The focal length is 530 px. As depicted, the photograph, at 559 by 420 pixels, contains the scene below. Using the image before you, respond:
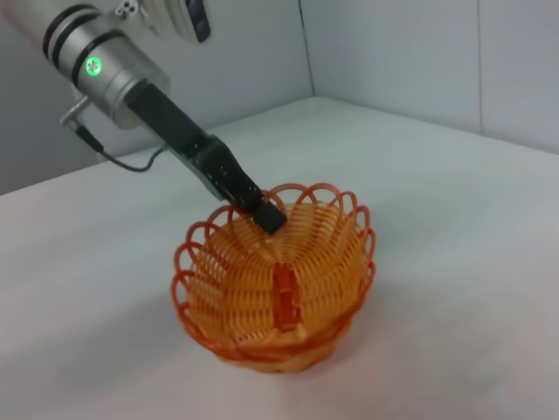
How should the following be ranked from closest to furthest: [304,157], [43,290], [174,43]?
[43,290] → [304,157] → [174,43]

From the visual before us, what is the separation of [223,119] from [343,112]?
0.217 meters

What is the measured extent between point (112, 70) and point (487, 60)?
1.420 ft

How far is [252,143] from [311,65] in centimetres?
25.8

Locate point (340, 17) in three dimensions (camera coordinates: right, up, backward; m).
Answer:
(0.085, 0.302, -0.828)

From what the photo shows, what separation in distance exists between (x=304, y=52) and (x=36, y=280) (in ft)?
2.034

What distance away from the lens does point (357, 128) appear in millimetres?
763

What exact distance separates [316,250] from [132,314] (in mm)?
162

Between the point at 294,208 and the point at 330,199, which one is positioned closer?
the point at 294,208

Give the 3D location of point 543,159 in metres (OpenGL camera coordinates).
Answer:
(0.264, 0.053, -0.547)

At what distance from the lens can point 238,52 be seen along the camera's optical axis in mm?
899

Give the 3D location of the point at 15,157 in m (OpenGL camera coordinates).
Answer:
(-0.554, 0.109, -1.097)

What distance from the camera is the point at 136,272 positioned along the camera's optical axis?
0.498m

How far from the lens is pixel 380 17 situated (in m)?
0.743

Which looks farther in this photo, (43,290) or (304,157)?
(304,157)

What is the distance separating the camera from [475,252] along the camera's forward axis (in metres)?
0.419

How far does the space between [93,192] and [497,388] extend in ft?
1.935

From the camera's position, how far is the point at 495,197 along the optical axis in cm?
49.4

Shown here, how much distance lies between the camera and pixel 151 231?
0.577 metres

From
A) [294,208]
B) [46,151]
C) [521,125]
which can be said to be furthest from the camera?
[46,151]

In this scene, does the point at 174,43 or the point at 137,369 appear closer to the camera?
the point at 137,369

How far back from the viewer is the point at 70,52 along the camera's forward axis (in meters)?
0.347

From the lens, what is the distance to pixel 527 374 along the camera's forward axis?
300 millimetres
